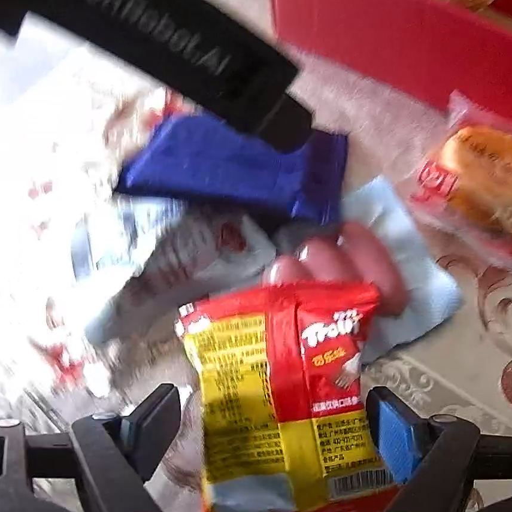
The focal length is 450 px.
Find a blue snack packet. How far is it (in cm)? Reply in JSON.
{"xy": [196, 157], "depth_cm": 18.8}
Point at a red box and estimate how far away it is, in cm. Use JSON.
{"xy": [342, 3], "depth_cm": 20.7}
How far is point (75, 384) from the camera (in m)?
0.173
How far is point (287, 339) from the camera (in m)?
0.141
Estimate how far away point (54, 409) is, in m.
0.169
